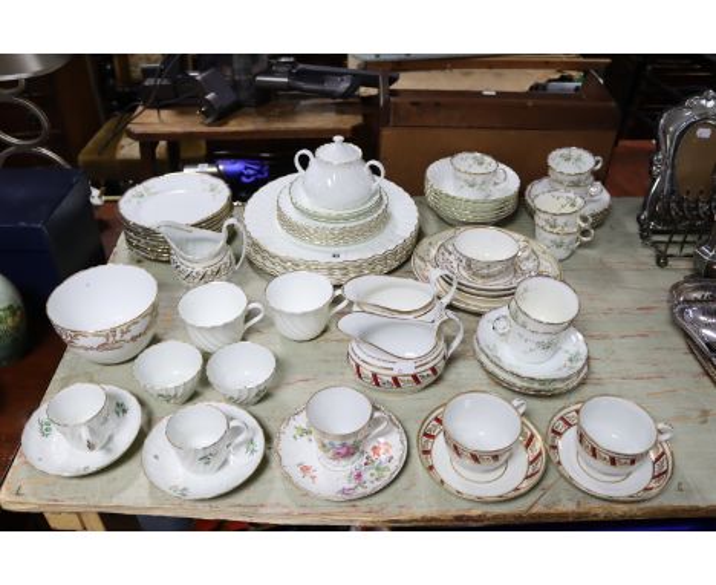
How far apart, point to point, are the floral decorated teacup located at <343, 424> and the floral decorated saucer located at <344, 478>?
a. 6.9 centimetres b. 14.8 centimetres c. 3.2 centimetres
a
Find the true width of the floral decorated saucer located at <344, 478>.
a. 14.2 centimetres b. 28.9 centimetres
a
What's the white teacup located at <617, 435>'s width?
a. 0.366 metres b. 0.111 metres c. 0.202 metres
b
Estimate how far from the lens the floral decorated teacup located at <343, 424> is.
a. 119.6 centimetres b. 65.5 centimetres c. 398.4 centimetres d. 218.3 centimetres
a
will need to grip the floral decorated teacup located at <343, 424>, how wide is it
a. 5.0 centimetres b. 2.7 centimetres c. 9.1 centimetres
c
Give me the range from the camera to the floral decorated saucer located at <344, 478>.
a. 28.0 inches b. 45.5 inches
b
